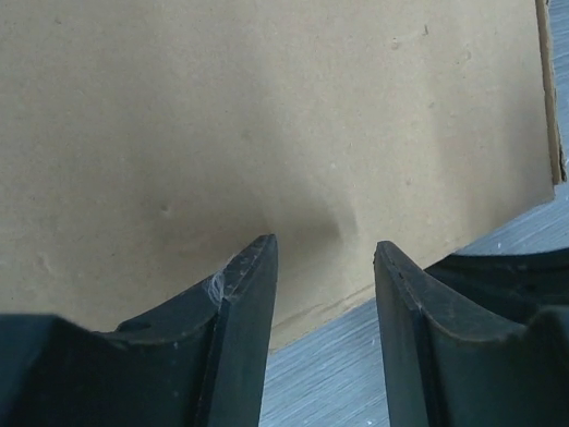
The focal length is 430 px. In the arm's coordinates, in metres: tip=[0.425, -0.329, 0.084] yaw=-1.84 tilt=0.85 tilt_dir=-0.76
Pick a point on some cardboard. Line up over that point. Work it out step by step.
Cardboard: pixel (194, 93)
Spot straight below the gripper: (289, 225)
Offset right in the picture: about -0.037 m
Offset up in the picture: about 0.050 m
Picture right, in the arm's axes = (cos(yaw), sin(yaw)) = (cos(-1.84), sin(-1.84)) = (-0.266, -0.964)
Picture up, in the arm's axes = (-sin(yaw), cos(yaw)) = (0.964, -0.266)
Move = offset right * picture right + offset up * picture up = -0.037 * (-0.266, -0.964) + 0.050 * (0.964, -0.266) = (0.058, 0.022) m
New position = tip + move = (0.425, -0.329) + (0.058, 0.022) = (0.483, -0.307) m
Length of the move = sqrt(0.058^2 + 0.022^2) = 0.062 m
Lined up already (within 0.02 m)? 0.062 >= 0.02, so no
